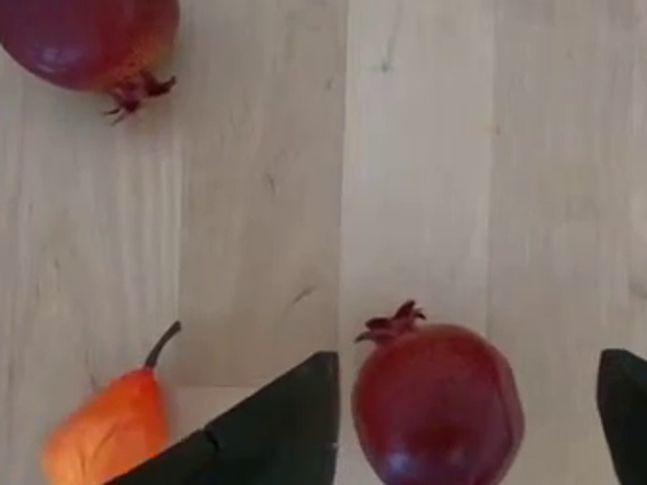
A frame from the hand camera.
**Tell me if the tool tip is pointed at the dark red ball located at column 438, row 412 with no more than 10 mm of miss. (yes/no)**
No.

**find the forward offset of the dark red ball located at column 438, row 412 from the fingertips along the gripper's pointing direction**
38 mm more.

